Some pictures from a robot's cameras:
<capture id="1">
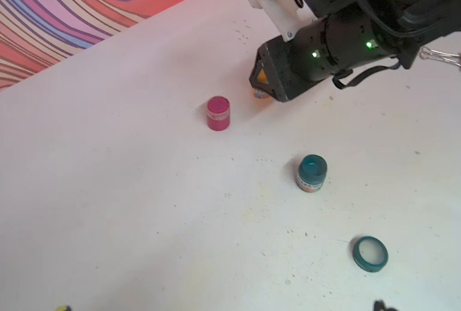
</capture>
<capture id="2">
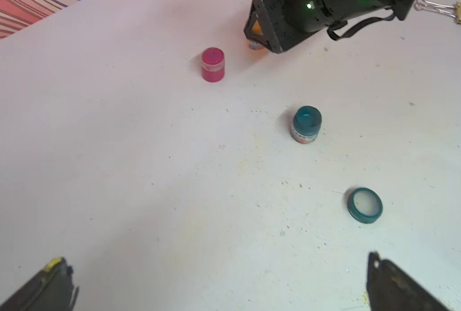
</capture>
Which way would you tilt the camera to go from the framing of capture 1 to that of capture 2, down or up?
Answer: Down.
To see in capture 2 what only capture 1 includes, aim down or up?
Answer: Up.
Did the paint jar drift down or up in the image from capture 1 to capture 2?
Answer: Up.
